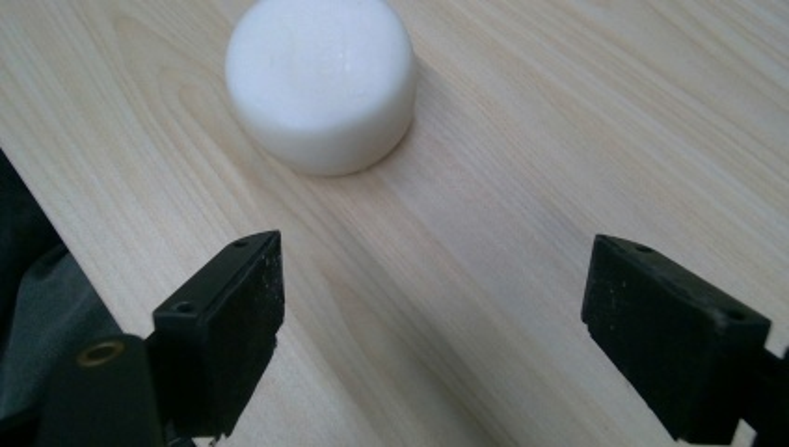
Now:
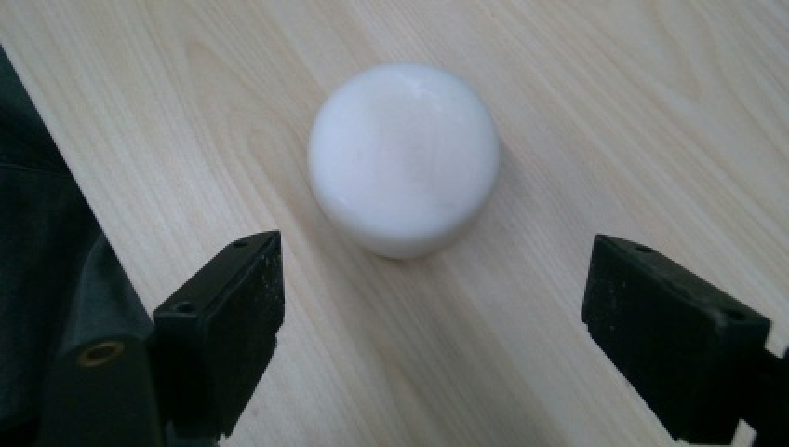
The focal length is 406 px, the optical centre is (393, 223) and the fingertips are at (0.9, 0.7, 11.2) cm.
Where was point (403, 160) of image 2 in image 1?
[314, 60]
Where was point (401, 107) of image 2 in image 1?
[307, 15]
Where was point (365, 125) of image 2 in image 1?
[274, 35]
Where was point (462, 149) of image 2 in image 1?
[370, 44]
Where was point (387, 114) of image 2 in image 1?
[295, 23]
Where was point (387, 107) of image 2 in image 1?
[294, 15]
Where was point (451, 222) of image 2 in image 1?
[366, 109]
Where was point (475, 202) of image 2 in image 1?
[389, 89]
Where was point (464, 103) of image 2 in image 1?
[369, 5]
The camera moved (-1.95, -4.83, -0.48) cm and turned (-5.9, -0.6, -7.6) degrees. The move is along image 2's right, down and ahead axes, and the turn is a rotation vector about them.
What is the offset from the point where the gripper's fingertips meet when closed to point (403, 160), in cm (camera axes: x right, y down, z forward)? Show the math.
In image 1: (314, 60)
Lens distortion: small
Corrected for the turn = (314, 60) rotated by (5.9, 0.6, 7.6) degrees = (341, 0)
Disparity in y = 0 - 160 = -160 px
Pixels from centre = 0 - 223 = -223 px
Depth = (focal length * move down - pixels from centre * move ahead) / disparity = (406 * (-4.83) - (-223) * (-0.48)) / (-160) = (-1960.98 - 107.04) / (-160) = -2068.02 / (-160) = 12.9 cm
Right of the camera = (x - centre x) * depth / focal length = (403 - 393) * 12.9 / 406 = 0.3 cm
Down from the camera = (y - centre y) * depth / focal length = (160 - 223) * 12.9 / 406 = -2.0 cm
Offset = (right, down, depth) - fingertips = (0.3, -2.0, 12.9) - (0.9, 0.7, 11.2) = (-0.6, -2.7, 1.7) cm
Between the fingers? no
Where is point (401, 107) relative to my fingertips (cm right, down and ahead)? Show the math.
In image 1: (307, 15)
Lens distortion: small
Corrected for the turn = (307, 15) rotated by (5.9, 0.6, 7.6) degrees = (339, -51)
Disparity in y = -51 - 107 = -158 px
Pixels from centre = -51 - 223 = -274 px
Depth = (focal length * move down - pixels from centre * move ahead) / disparity = (406 * (-4.83) - (-274) * (-0.48)) / (-158) = (-1960.98 - 131.52) / (-158) = -2092.5 / (-158) = 13.2 cm
Right of the camera = (x - centre x) * depth / focal length = (401 - 393) * 13.2 / 406 = 0.3 cm
Down from the camera = (y - centre y) * depth / focal length = (107 - 223) * 13.2 / 406 = -3.8 cm
Offset = (right, down, depth) - fingertips = (0.3, -3.8, 13.2) - (0.9, 0.7, 11.2) = (-0.6, -4.5, 2.0) cm
Between the fingers? no
